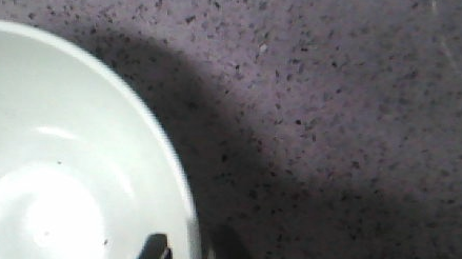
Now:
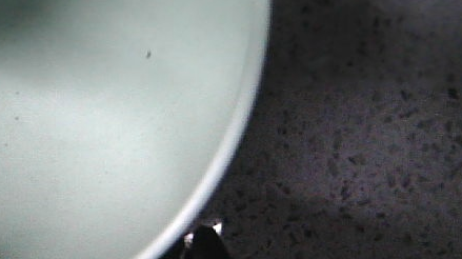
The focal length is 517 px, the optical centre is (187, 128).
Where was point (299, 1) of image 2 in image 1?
[224, 213]
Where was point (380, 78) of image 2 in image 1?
out of view
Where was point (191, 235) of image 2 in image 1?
on the gripper
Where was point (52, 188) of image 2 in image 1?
out of view
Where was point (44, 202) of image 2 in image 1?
out of view
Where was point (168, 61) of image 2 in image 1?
[118, 252]
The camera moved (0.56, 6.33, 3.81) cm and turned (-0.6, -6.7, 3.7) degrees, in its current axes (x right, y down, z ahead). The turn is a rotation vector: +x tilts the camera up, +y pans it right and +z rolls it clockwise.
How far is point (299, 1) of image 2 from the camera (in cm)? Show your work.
Match in image 1: (224, 213)
Lens distortion: small
Without the rotation = (224, 213) rotated by (0.6, 6.7, -3.7) degrees = (291, 204)
Disparity in y = 204 - 1 = 203 px
Pixels from centre = 204 - 128 = 76 px
Depth = (focal length * move down - pixels from centre * move ahead) / disparity = (517 * 6.33 - 76 * 3.81) / 203 = (3272.61 - 289.56) / 203 = 2983.05 / 203 = 14.7 cm
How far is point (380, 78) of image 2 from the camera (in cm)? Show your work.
Match in image 1: out of view, so can't triangulate
Depth ≈ 14.1 cm
